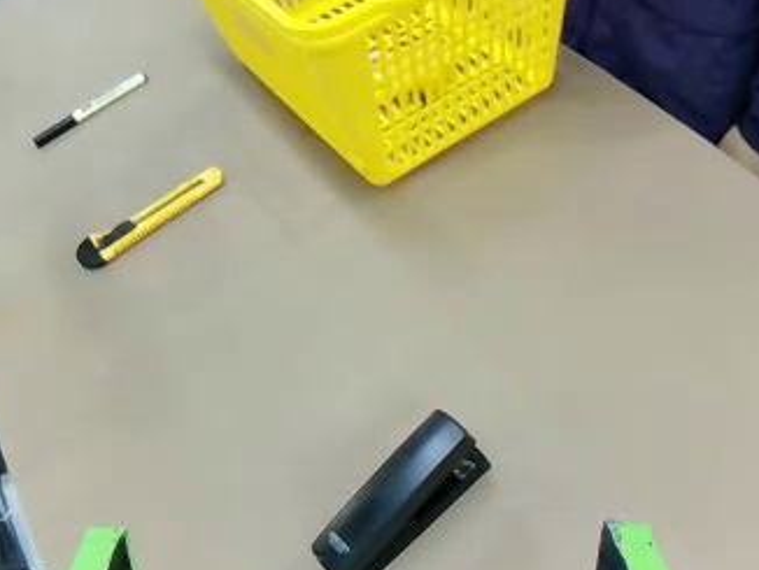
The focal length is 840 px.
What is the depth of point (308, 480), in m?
0.538
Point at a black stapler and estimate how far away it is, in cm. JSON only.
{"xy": [434, 468], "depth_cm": 47.2}
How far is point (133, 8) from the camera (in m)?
0.967
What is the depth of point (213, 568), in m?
0.511
